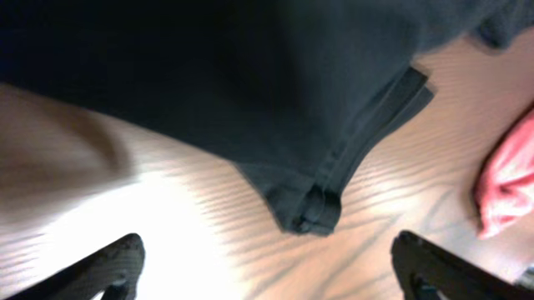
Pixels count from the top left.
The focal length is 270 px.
> how much further does the gripper need to advance to be level with the navy garment at (273,80)
That'd be 0.068 m.
> Would you say the fabric at (505,187) is less than 0.8 m from the gripper's fingertips? True or false?
true
